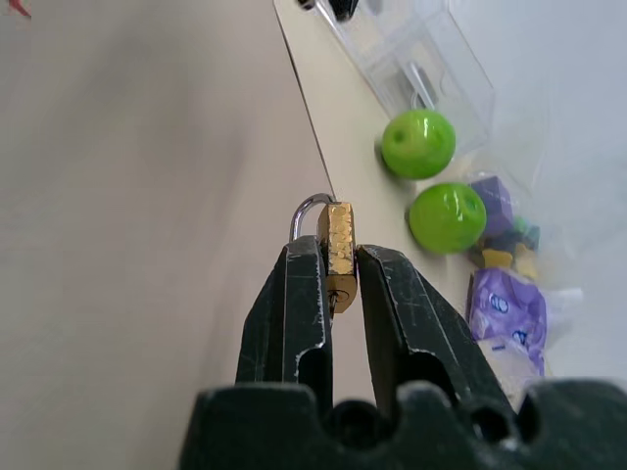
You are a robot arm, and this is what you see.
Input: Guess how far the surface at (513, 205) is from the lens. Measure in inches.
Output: Its depth is about 18 inches.
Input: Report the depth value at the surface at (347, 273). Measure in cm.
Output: It's about 9 centimeters away.
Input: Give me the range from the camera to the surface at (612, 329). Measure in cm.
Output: 52 centimeters.
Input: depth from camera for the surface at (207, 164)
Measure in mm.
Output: Looks like 247 millimeters.
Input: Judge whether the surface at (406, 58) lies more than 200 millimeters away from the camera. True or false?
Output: True.
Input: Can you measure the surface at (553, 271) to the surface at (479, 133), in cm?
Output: roughly 24 centimeters
